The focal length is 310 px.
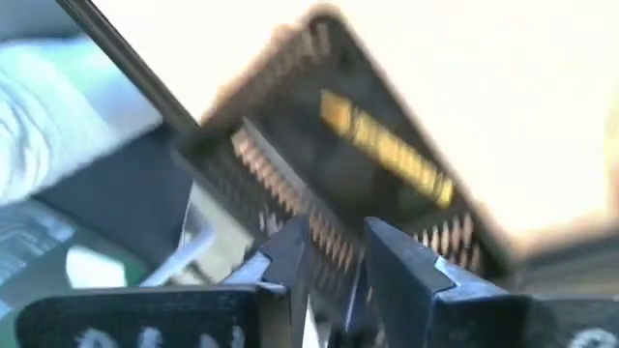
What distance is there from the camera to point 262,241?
0.623 feet

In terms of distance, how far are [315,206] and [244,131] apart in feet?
0.227

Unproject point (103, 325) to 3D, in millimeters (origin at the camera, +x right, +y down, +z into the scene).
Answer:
(-25, 18, 36)

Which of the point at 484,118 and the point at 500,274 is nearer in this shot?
the point at 484,118

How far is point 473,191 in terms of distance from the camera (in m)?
0.189

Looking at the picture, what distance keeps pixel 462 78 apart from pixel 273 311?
156mm

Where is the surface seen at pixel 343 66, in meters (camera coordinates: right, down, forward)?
(0.016, -0.059, 0.172)

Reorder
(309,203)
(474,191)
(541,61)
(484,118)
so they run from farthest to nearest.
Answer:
(309,203), (474,191), (484,118), (541,61)

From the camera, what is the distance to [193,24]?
0.185m

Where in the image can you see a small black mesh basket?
(319, 145)

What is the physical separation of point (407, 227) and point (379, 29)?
124 mm

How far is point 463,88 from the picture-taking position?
0.531ft

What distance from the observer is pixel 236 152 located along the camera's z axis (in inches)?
7.43

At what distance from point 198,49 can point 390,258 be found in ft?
0.573

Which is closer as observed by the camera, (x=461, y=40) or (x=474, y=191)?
(x=461, y=40)

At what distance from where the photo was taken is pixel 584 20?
13.5 cm

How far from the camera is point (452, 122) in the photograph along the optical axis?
172 mm

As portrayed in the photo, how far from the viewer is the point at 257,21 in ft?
0.571
